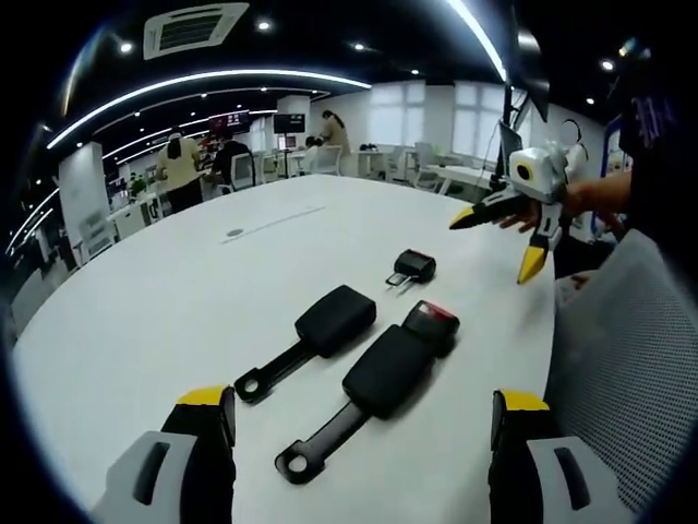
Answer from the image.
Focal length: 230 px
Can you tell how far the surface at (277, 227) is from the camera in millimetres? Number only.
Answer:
471
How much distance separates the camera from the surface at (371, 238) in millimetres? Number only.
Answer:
422
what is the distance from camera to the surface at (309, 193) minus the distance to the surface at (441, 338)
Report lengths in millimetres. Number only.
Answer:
517
